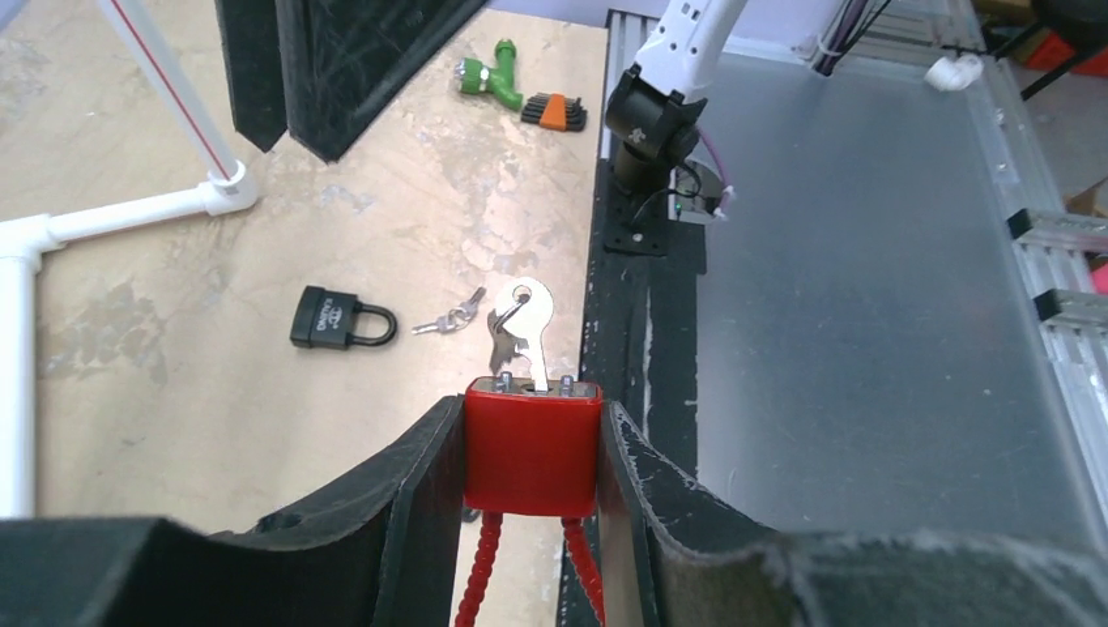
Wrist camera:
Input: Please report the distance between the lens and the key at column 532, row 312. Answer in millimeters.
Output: 140mm.
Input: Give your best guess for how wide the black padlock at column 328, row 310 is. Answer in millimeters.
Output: 53mm.
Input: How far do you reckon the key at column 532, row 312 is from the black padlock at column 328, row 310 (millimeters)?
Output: 420mm.
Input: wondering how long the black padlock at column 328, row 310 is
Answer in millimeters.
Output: 88mm.
